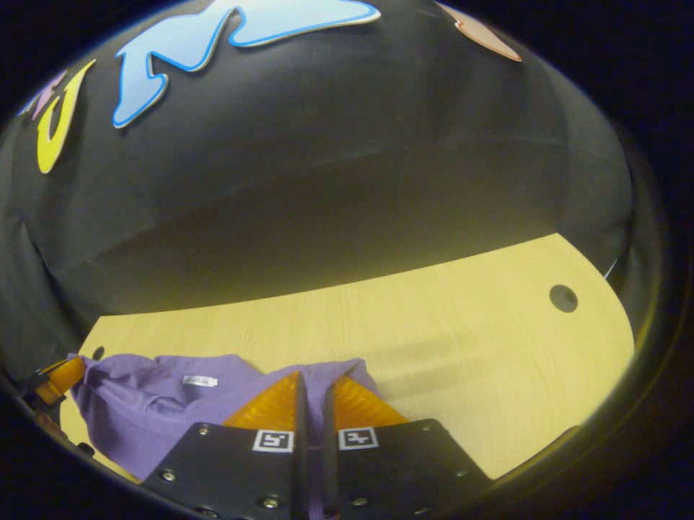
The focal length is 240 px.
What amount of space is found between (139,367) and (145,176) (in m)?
0.291

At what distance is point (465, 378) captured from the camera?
17.1 centimetres

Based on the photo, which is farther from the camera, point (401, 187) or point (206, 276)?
point (206, 276)

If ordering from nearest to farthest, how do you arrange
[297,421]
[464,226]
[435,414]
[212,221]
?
1. [297,421]
2. [435,414]
3. [212,221]
4. [464,226]

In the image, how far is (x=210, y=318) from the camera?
0.989 feet

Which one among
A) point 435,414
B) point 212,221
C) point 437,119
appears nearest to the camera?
point 435,414

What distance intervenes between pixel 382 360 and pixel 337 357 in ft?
0.156

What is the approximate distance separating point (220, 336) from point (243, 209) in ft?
0.654

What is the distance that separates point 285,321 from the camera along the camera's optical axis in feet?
0.910

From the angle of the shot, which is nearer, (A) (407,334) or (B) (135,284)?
(A) (407,334)

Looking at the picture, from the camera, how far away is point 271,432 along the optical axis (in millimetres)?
60

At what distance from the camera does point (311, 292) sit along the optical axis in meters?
0.316

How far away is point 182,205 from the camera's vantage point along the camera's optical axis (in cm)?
22.4

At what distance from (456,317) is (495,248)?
0.514 ft

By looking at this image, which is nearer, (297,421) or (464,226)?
(297,421)

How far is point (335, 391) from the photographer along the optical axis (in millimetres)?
106

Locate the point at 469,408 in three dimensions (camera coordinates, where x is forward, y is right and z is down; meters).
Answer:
(0.142, 0.116, 0.144)

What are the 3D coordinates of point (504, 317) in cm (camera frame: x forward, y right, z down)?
(21.4, 18.4, 7.1)

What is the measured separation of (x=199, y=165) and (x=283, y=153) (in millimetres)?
97

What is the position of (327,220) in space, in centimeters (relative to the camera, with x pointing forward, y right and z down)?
(25.6, -2.1, -5.0)

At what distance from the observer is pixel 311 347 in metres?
0.237

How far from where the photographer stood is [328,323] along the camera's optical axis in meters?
0.264

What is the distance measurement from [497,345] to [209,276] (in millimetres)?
382
